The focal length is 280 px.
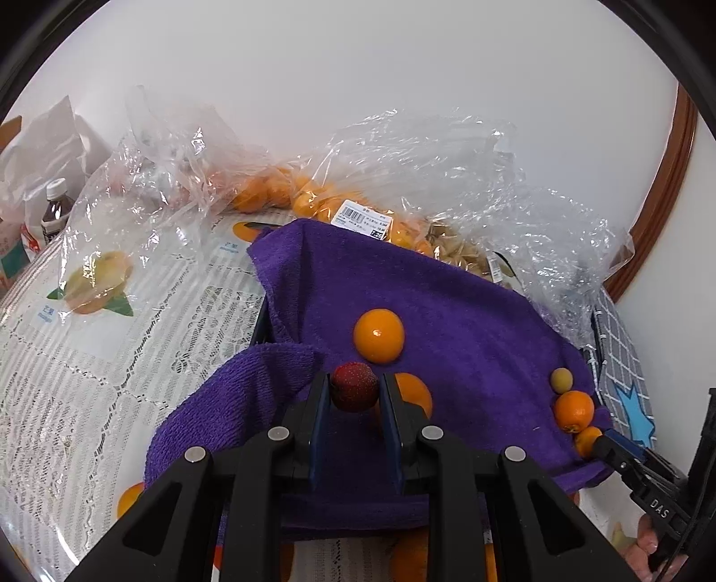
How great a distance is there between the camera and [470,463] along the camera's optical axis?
0.059 metres

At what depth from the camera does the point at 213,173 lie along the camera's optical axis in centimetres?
20.1

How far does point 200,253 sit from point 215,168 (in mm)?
81

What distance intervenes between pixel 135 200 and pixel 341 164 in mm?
223

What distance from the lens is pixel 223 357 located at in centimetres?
14.8

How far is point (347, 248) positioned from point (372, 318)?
8.3cm

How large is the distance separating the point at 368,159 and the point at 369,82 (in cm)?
12.2

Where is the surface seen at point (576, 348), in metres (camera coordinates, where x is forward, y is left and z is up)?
(0.247, -0.264, -0.044)

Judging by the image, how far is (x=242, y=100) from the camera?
268mm

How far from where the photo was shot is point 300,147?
1.058 ft

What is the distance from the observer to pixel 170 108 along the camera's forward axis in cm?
12.2

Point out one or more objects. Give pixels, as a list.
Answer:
- dark capped bottle (55,210)

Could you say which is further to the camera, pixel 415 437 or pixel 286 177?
pixel 286 177

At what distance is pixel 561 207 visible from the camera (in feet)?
0.796

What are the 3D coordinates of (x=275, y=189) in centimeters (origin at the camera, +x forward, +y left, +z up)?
(28.7, 9.0, 14.1)

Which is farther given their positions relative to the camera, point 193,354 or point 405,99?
point 405,99

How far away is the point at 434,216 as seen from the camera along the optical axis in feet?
1.049

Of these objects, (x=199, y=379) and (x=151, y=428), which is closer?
(x=151, y=428)
